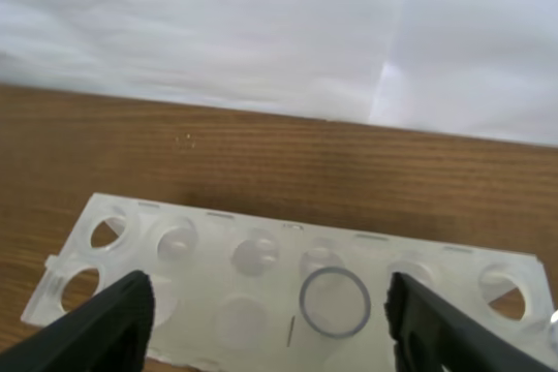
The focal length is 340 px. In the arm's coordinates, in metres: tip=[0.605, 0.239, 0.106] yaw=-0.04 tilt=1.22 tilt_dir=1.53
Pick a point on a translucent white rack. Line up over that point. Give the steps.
Translucent white rack: at (249, 279)
Where the gripper would land: (277, 315)
Offset right in the image ≈ -0.010 m
Offset up in the image ≈ 0.012 m
Image right, in the arm's axes = (cos(yaw), sin(yaw)) = (cos(-0.04), sin(-0.04)) = (0.999, -0.040)
Image up, in the arm's axes = (-sin(yaw), cos(yaw)) = (0.040, 0.999)
Move = offset right × image right + offset up × image up = -0.010 × (0.999, -0.040) + 0.012 × (0.040, 0.999) = (-0.010, 0.012) m
Target = tip + move = (0.605, 0.239) + (-0.010, 0.012) = (0.595, 0.251) m
Length of the move = √((-0.010)² + 0.012²) = 0.016 m
Lined up already (within 0.02 m)? 0.016 < 0.02, so yes
